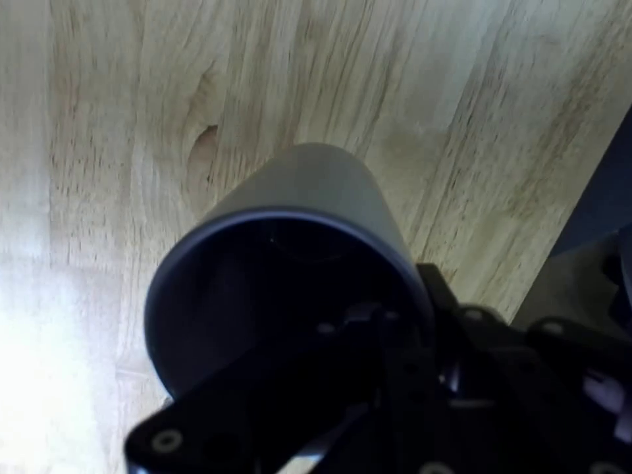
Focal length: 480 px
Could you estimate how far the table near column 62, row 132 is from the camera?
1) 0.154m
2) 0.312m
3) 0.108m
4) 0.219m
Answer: 2
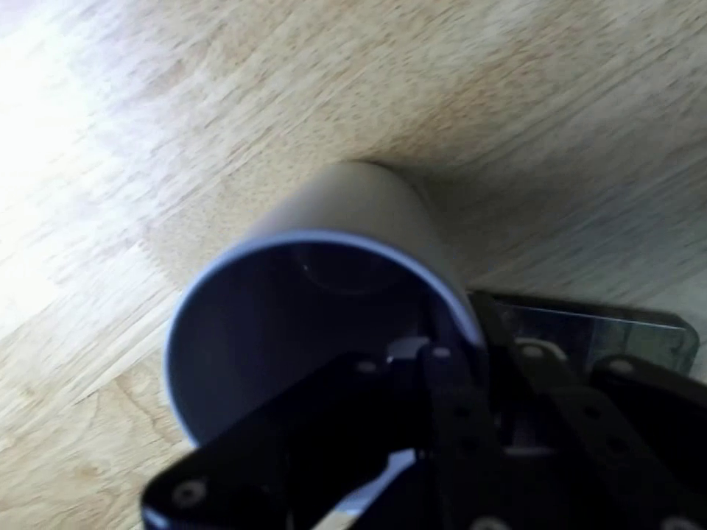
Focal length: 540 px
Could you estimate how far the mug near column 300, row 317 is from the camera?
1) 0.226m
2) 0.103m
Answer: 1
